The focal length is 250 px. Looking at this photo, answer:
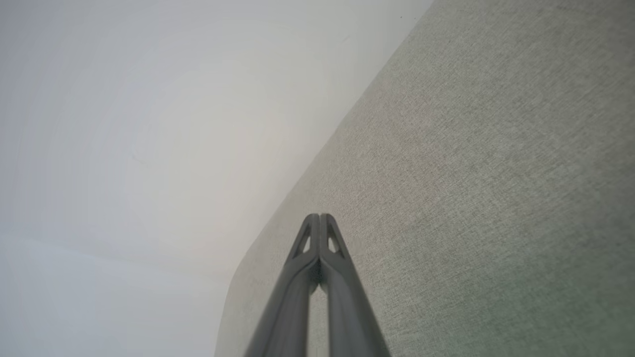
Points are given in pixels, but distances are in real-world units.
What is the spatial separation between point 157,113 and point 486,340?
0.613 m

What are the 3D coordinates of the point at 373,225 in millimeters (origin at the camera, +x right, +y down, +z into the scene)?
(47, 41, 207)

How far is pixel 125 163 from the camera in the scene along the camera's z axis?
0.563m

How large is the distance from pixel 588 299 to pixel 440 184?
0.091 meters

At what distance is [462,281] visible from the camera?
0.437 feet

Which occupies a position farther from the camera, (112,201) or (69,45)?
(112,201)

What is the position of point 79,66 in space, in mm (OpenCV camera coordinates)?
(-435, -202, 427)

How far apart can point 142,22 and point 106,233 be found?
1.889 feet

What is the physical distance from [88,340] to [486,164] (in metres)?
0.965

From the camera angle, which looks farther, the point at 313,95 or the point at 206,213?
the point at 206,213

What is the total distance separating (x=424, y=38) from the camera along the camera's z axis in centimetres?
26.2

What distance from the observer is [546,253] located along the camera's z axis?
106mm

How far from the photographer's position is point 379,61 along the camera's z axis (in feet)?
1.686

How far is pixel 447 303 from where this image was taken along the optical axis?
13.6 cm

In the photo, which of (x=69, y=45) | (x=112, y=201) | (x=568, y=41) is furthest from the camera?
(x=112, y=201)

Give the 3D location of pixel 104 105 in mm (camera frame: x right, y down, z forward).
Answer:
(-427, -143, 479)

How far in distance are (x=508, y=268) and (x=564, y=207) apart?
0.038 metres

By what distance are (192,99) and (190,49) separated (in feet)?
0.309

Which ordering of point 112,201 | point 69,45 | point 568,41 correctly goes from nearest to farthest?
point 568,41 → point 69,45 → point 112,201

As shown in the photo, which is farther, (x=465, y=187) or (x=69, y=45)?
(x=69, y=45)

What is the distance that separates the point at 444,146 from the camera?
0.574 ft

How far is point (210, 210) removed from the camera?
0.688 metres

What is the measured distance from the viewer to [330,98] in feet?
1.811
